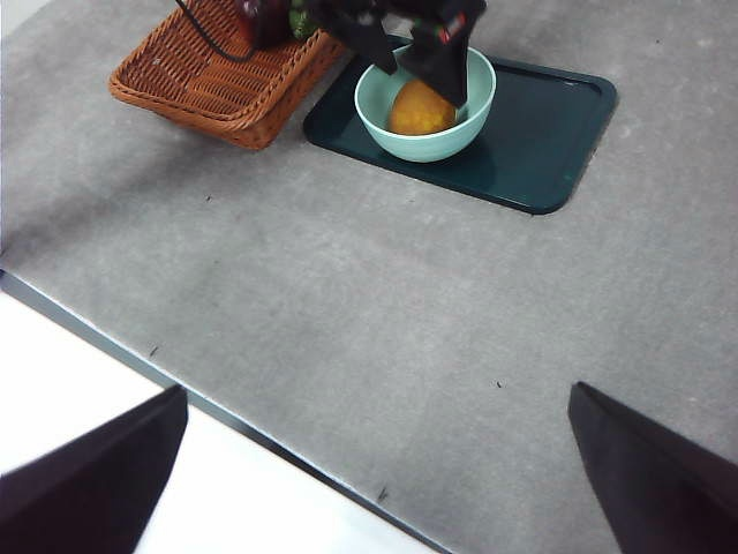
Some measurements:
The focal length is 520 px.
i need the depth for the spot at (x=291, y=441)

~37 cm

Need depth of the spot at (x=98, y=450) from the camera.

~9 cm

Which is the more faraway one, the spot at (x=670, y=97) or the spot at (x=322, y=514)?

the spot at (x=670, y=97)

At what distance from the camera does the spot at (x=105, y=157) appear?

~56 cm

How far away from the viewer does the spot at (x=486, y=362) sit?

~37 cm

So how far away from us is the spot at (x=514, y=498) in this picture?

~33 cm

